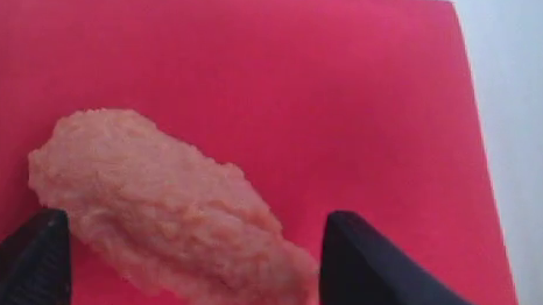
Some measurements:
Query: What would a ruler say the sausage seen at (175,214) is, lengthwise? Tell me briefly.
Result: The longest measurement of the sausage seen at (175,214) is around 0.070 m.
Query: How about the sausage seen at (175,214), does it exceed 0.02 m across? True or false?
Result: True
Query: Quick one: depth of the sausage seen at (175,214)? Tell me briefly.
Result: The z-distance from the camera to the sausage seen at (175,214) is 0.120 m.
